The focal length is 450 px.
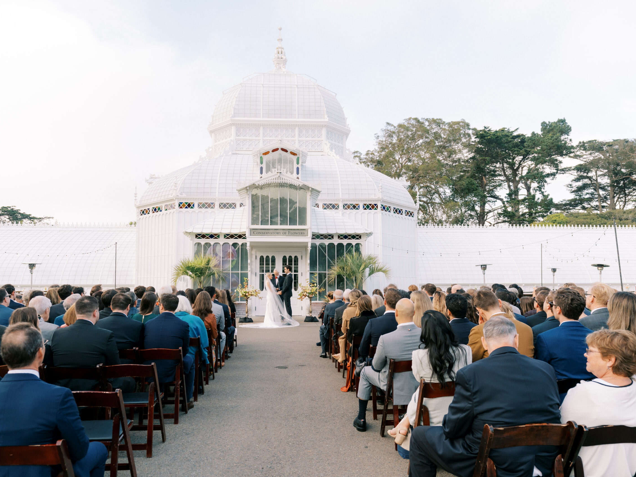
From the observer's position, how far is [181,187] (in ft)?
69.2

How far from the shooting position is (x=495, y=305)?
4731mm

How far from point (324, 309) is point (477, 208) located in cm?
3469

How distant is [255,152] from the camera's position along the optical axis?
2168 cm

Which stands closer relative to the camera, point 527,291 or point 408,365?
point 408,365

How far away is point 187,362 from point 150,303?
1.06 m

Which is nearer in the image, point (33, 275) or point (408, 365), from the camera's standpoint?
point (408, 365)

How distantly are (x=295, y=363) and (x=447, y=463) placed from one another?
20.5ft

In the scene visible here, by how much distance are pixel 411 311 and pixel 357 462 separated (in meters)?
1.63

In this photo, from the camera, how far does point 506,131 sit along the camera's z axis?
132 feet

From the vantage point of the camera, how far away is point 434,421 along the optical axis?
3.99 m

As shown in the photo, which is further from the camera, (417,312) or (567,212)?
(567,212)

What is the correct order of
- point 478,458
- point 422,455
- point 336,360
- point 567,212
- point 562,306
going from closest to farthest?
point 478,458 → point 422,455 → point 562,306 → point 336,360 → point 567,212

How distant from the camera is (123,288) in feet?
27.6

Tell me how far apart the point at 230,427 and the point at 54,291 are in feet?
15.6

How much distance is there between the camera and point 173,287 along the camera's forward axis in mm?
8885

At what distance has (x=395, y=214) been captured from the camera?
74.5ft

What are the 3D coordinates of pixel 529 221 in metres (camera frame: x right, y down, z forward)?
(18.25, -1.50, 39.26)

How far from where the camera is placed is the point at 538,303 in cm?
679

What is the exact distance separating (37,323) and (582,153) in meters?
48.1

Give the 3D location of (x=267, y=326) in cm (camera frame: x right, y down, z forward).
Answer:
(-171, 296, 1510)

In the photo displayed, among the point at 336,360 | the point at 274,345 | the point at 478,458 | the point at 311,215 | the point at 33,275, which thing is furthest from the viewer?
the point at 33,275

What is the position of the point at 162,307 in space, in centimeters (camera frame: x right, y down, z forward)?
(-209, 93, 602)
